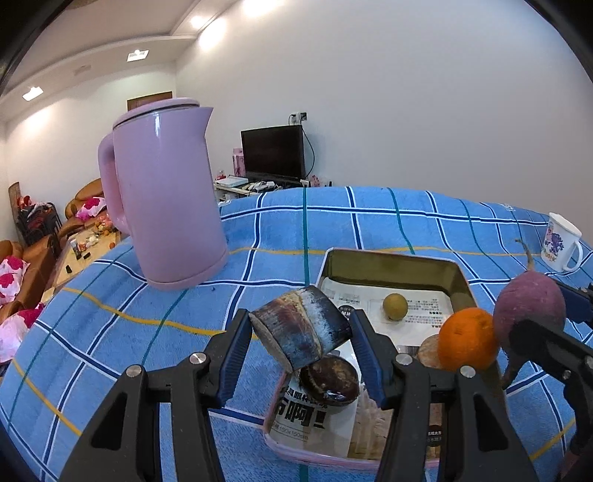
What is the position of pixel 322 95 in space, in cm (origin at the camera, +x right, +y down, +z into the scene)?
(17.9, -120.5, 140.0)

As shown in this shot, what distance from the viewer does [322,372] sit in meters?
0.133

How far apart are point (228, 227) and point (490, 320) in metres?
0.374

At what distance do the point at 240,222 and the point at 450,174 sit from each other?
129.7 cm

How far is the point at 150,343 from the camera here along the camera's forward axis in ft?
0.593

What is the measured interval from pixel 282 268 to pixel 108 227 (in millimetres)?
1863

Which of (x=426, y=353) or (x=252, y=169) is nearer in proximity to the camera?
(x=426, y=353)

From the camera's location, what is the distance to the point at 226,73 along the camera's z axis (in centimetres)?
194.4

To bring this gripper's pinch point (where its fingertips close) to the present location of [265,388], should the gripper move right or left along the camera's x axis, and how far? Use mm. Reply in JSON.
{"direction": "left", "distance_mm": 25}

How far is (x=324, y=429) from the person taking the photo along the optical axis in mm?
121

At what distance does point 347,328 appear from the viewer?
0.101 m

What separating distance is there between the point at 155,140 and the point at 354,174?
154.6 cm

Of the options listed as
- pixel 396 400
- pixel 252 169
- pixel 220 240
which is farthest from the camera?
pixel 252 169

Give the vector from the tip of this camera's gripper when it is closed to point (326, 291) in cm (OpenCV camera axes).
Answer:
(3.0, 0.5, 11.3)

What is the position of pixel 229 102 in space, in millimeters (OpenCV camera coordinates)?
(-811, -1778, 2118)

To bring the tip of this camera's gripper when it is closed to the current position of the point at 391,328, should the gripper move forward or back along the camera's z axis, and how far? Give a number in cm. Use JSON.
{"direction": "forward", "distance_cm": 6.7}

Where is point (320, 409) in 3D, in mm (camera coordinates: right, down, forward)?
(15, 109, 134)

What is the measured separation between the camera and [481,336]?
0.313 ft

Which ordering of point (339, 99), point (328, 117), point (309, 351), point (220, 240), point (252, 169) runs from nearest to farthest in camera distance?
point (309, 351) → point (220, 240) → point (339, 99) → point (328, 117) → point (252, 169)

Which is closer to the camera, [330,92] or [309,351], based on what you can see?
[309,351]

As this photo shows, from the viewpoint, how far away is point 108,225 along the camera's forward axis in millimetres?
1352

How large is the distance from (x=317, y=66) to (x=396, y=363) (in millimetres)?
1922

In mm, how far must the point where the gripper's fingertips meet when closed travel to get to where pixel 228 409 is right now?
92

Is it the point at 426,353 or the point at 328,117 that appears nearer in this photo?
the point at 426,353

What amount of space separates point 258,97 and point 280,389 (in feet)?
7.799

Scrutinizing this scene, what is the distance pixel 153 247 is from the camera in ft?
0.773

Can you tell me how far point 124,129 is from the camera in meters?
0.164
